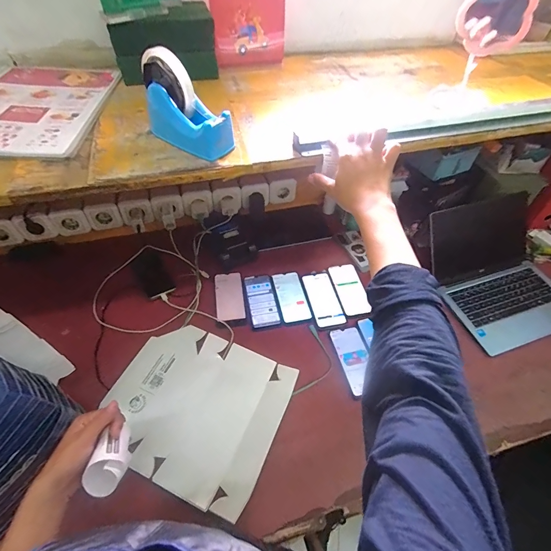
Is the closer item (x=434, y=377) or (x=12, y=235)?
(x=434, y=377)

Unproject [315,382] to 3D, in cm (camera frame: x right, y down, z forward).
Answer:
(8.6, 23.0, 69.6)

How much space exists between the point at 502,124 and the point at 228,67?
540 millimetres

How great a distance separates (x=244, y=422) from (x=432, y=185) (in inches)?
32.20

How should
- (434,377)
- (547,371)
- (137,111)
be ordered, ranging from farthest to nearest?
(547,371) → (137,111) → (434,377)

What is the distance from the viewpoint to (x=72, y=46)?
621 mm

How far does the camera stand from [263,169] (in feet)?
1.594

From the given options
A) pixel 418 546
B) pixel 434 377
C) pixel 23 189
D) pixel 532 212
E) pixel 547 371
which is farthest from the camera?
pixel 532 212

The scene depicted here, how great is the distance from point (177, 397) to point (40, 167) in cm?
48.2

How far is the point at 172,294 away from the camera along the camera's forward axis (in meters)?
0.836

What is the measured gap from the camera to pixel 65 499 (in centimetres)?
39.3

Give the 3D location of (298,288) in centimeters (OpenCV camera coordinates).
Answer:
(6.1, 3.4, 86.3)

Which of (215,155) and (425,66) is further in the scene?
(425,66)

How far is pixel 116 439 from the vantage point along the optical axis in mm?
420

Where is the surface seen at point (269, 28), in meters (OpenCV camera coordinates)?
(-0.012, -0.511, 0.671)

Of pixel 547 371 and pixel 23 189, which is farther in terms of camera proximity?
pixel 547 371

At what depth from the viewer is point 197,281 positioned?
851mm

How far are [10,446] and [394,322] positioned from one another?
0.506m

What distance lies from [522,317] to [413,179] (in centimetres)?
45.7

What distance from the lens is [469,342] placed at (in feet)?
2.581

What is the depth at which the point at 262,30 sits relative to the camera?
66.3cm

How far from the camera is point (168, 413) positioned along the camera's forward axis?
25.93 inches

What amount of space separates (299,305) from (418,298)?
1.680 feet
